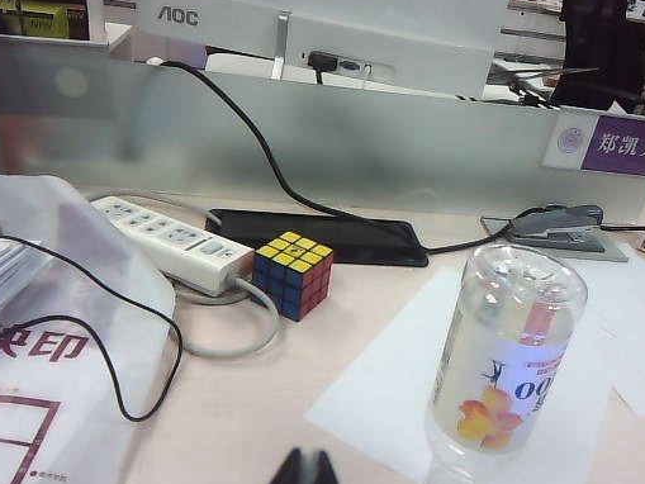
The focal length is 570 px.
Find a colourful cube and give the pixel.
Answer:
[292,273]

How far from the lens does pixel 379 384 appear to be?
499 millimetres

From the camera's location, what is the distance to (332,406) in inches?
18.57

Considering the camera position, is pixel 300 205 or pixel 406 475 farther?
pixel 300 205

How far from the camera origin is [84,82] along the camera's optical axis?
26.50 inches

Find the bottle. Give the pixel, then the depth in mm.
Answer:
[504, 368], 300 mm

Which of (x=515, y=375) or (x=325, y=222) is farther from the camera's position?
(x=325, y=222)

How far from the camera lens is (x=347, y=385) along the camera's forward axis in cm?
49.4

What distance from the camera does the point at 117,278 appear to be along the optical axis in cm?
50.6

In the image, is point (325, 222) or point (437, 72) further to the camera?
point (437, 72)

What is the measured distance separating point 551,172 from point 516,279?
0.550 m

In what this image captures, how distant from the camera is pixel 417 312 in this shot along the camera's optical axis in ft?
1.951

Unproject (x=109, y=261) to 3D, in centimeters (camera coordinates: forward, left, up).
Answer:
(51.7, 18.4, -1.7)

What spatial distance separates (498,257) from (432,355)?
0.802 ft

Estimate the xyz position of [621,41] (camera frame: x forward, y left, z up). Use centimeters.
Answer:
(197.0, -106.2, 71.5)

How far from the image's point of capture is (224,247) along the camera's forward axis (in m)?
0.575

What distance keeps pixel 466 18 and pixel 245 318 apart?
540 mm

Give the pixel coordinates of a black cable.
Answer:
(102, 349)

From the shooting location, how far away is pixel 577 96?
193.5 cm

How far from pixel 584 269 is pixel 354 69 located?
0.429 meters

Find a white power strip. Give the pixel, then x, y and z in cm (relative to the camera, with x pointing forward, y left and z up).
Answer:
(170, 242), at (57.7, 14.8, 0.0)
